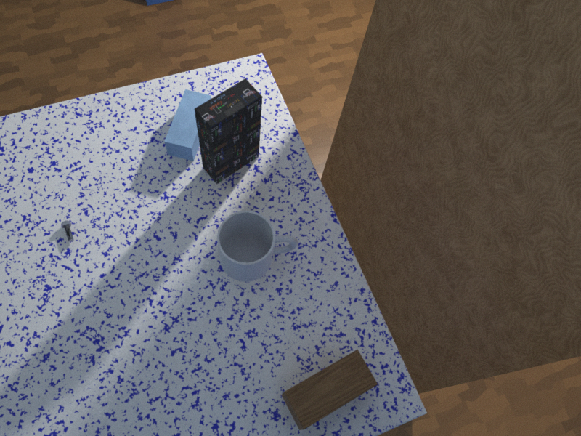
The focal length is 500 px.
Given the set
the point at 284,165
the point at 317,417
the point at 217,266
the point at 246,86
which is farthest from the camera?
the point at 284,165

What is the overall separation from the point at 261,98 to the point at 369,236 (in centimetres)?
73.8

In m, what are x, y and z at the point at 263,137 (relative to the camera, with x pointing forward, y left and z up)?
(0.864, 0.046, 0.140)

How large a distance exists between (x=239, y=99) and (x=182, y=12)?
151.2cm

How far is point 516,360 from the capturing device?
871 mm

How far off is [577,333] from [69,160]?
82.1 centimetres

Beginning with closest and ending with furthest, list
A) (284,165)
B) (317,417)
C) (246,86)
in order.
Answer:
(317,417) < (246,86) < (284,165)

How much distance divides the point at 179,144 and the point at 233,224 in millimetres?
169

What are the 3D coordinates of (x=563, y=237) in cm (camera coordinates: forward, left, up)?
(67.3, -37.1, -2.6)

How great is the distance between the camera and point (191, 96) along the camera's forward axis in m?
0.83

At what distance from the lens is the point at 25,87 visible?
5.881ft

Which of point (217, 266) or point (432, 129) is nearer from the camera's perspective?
point (217, 266)

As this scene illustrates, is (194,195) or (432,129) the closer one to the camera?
(194,195)

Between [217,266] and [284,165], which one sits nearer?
[217,266]

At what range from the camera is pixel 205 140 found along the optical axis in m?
0.72

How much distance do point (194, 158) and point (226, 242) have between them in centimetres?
16.1

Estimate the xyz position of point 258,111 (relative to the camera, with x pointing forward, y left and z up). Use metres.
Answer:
(0.723, 0.046, 0.155)

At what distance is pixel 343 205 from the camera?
147.8 cm

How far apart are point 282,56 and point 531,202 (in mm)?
1439

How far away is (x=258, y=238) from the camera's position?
0.78 meters

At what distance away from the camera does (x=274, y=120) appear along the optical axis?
0.88 metres

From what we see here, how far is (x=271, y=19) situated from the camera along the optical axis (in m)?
2.03

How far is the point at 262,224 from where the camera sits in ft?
2.40
